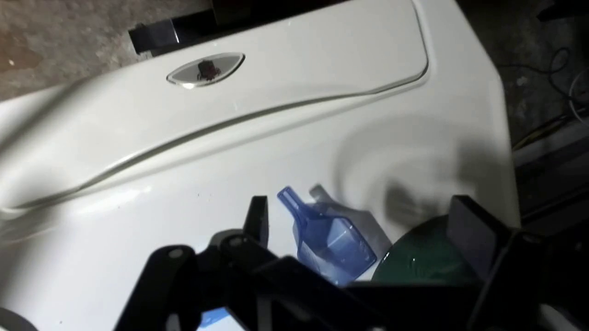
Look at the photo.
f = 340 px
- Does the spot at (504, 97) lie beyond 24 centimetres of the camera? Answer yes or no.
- Yes.
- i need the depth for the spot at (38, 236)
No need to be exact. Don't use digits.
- Thirty-five centimetres.
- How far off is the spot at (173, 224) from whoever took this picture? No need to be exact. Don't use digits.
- Thirty-eight centimetres.
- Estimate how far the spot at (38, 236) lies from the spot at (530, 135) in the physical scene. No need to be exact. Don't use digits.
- One hundred sixty-six centimetres.
